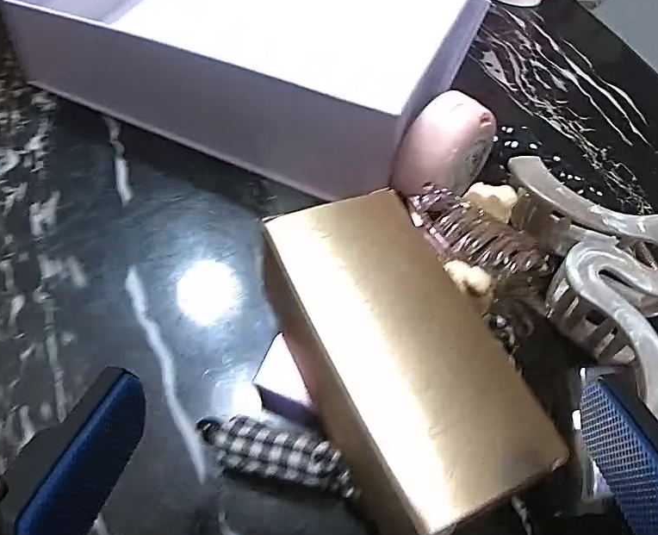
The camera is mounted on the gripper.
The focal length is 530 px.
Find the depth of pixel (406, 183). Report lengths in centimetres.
20.7
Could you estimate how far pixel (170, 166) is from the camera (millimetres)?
234
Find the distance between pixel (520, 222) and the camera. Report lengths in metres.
0.187
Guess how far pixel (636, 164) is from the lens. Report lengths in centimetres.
25.7
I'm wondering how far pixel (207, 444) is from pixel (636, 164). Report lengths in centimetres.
25.8
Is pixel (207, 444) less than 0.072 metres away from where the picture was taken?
Nope.
